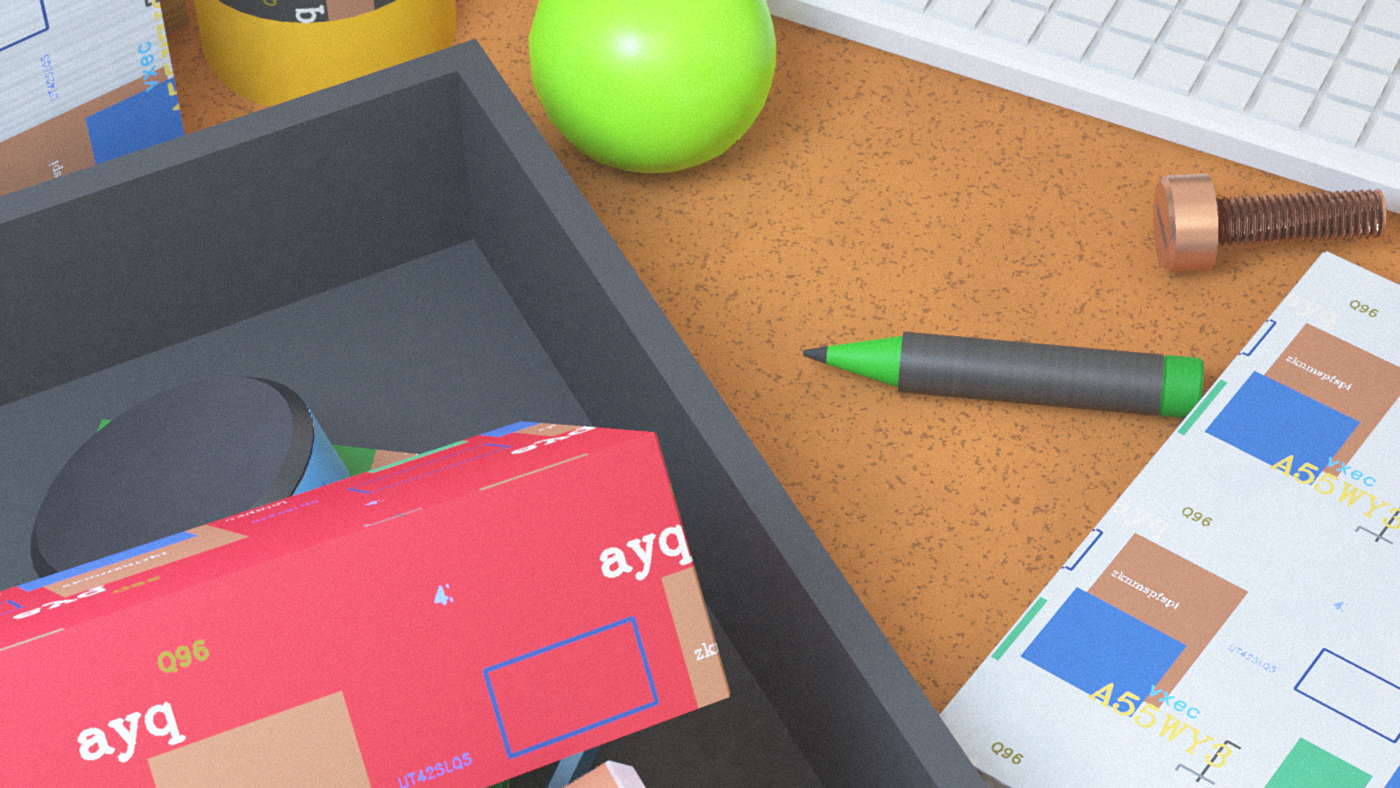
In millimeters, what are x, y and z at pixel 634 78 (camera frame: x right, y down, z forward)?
(-20, -98, 926)

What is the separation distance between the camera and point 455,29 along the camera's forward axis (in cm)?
102.7

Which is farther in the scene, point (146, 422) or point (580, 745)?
point (146, 422)

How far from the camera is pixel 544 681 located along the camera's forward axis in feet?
2.237

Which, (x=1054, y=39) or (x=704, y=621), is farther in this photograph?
(x=1054, y=39)

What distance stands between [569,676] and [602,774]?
0.027 meters

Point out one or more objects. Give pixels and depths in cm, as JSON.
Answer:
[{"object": "bolt", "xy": [1253, 219], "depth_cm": 93.4}]

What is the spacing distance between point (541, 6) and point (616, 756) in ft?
0.855

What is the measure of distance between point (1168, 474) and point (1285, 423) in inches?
1.63

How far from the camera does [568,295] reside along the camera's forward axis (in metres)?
0.875

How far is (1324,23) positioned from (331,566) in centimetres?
47.4

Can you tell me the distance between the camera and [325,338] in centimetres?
92.6

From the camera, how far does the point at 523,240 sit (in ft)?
2.951

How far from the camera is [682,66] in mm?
926

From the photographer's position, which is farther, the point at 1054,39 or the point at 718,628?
the point at 1054,39

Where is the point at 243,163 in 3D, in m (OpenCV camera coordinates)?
(-0.136, -0.069, 0.887)

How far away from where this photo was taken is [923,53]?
1008mm

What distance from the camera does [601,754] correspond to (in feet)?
2.689
